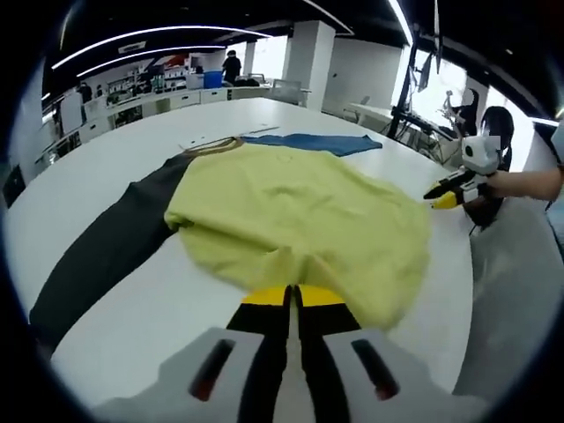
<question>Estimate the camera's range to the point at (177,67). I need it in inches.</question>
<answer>148.5</answer>
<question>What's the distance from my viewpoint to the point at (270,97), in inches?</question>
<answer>101.0</answer>
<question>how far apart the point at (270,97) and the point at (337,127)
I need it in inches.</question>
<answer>97.3</answer>
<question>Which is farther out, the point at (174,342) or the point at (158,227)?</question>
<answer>point at (158,227)</answer>
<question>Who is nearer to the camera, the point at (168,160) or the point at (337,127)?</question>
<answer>point at (168,160)</answer>
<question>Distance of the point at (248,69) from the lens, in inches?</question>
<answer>185.0</answer>
